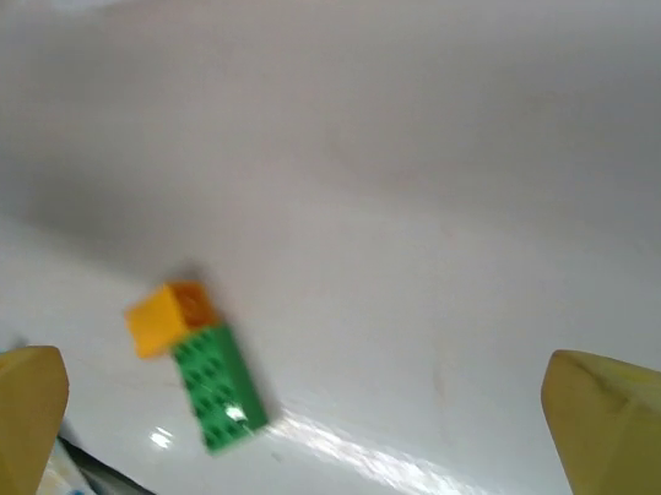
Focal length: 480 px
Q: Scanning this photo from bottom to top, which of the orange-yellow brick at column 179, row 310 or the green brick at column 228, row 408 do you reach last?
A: The orange-yellow brick.
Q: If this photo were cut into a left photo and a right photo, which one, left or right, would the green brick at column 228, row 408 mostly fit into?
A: Left.
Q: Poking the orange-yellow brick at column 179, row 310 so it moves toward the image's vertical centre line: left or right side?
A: Left.
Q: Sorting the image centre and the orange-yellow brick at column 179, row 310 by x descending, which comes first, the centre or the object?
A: The centre.
